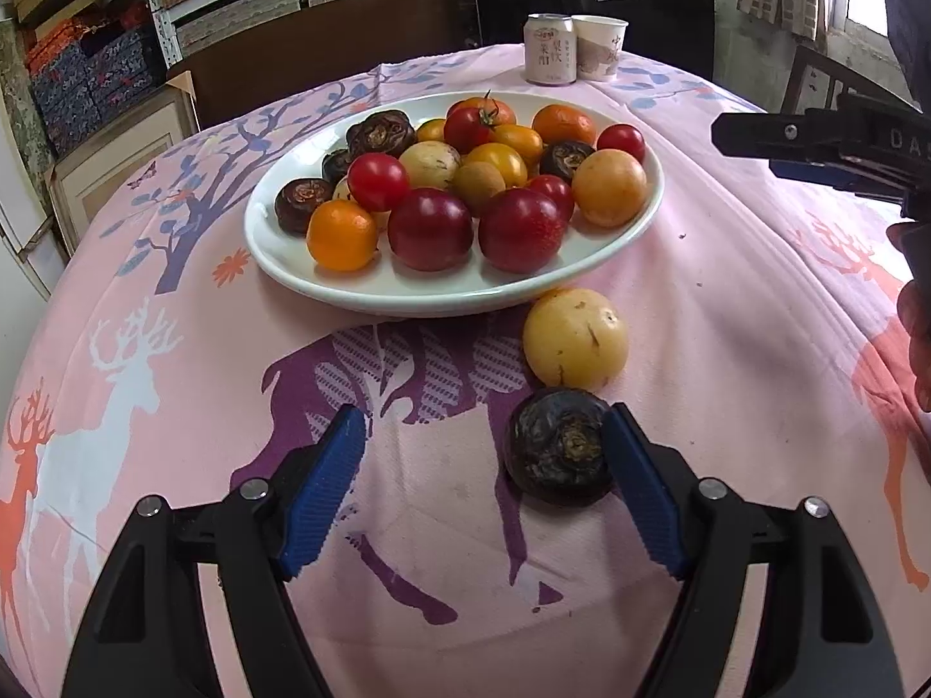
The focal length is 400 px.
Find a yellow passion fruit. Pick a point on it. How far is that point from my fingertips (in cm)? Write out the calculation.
Where the fingertips would meet: at (481, 413), depth ≈ 13.1 cm
Yellow passion fruit: at (575, 339), depth ≈ 13.5 cm
Ahead = object depth - fingertip depth = 13.5 - 13.1 = 0.4 cm
Right of the fingertips ≈ 3.3 cm
Down from the fingertips ≈ -2.5 cm
Distance = √(ahead² + right² + down²) = √(0.4² + 3.3² + (-2.5)²) = 4.2 cm
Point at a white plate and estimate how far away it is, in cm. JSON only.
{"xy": [309, 267], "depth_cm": 19.8}
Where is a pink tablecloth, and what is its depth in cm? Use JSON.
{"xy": [745, 286], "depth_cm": 18.1}
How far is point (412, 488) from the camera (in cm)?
13.1
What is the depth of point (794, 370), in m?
0.14
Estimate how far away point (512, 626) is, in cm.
9.5
